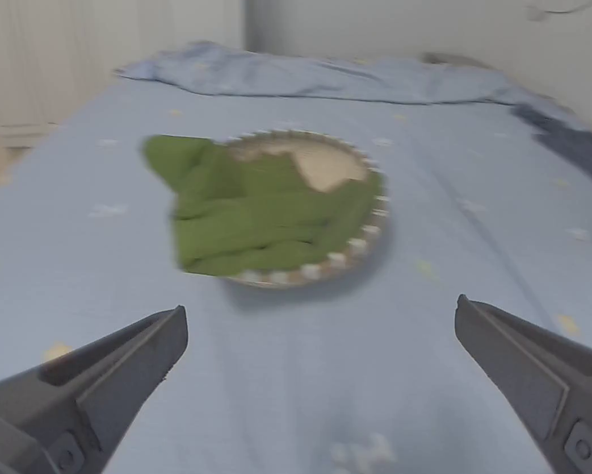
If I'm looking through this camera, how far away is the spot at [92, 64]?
Roughly 111.7 centimetres
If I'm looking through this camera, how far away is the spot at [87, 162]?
Roughly 51.3 centimetres
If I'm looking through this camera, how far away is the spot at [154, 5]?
Roughly 95.9 centimetres
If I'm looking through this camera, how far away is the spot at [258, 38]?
Roughly 153.2 centimetres
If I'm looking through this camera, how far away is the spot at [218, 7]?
Roughly 99.9 centimetres
